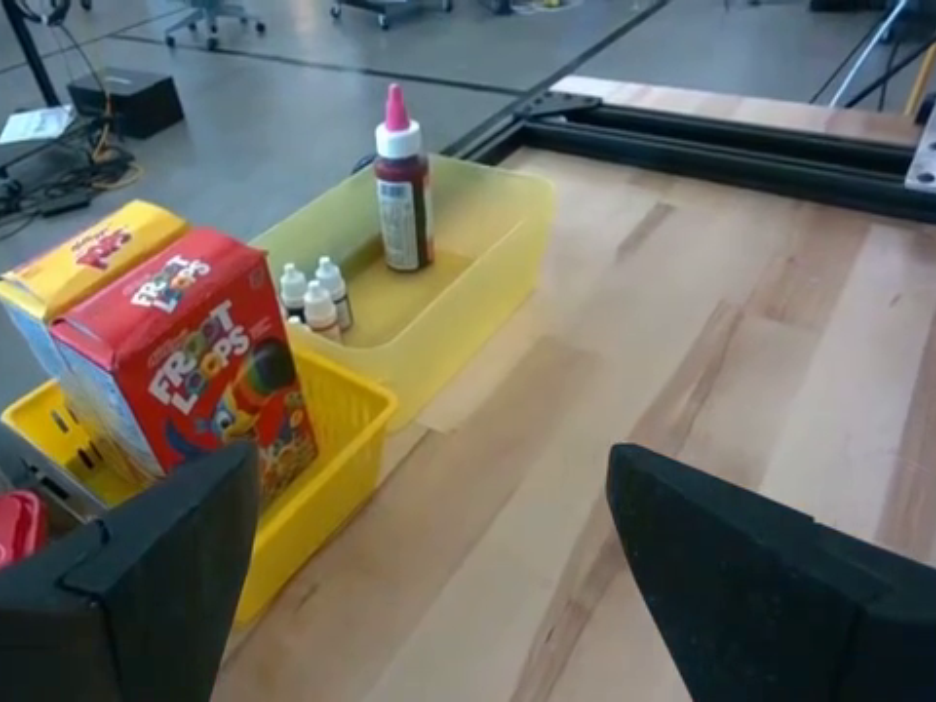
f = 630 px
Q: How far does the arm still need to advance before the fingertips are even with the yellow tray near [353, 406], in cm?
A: 16.2
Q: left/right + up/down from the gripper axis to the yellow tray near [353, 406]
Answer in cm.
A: left: 2.2; down: 6.2
